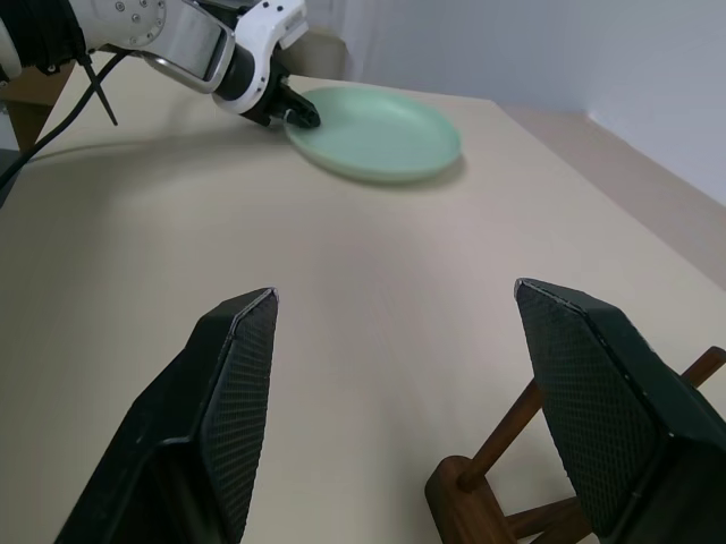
At what distance from the camera does the surface at (666, 476) appear (cm)? Roughly is fine.
The surface at (666, 476) sits about 6 centimetres away.
Give me the range from the camera to the surface at (320, 193). Report lengths in cm. Roughly is fine.
It's 42 centimetres away.
At what distance from the camera does the surface at (554, 388) appear (cm)? Roughly is fine.
Roughly 8 centimetres from the viewpoint.
How far back is the surface at (596, 133) relative to the surface at (268, 353), as seen by the camera (cm)? Roughly is fine.
63 centimetres, approximately.
Report the depth value at the surface at (588, 375). Report lengths in cm. Roughly is fine.
7 centimetres.
The surface at (200, 347) is how far from the camera (cm)? Roughly is fine.
7 centimetres.
